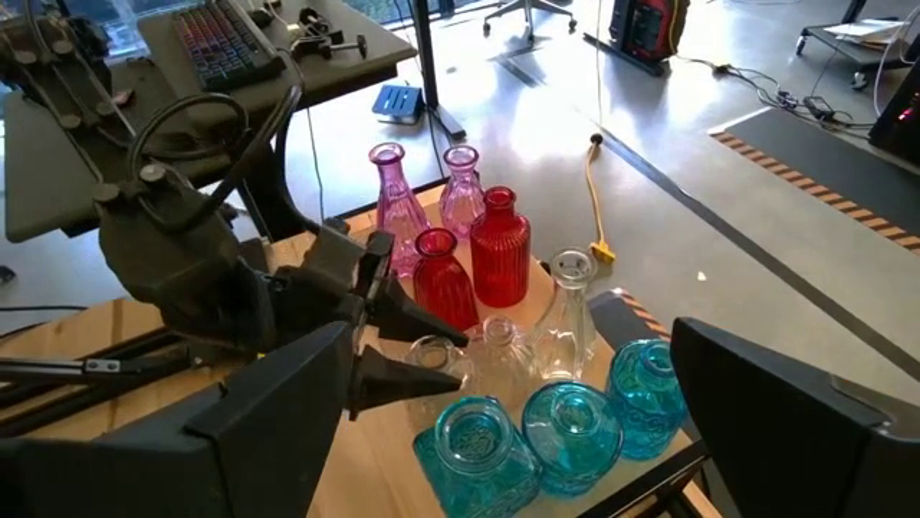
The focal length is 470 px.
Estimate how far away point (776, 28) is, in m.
3.29
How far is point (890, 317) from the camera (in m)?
1.61
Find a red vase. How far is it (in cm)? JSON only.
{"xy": [499, 230], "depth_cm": 42.9}
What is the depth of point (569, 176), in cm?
227.2
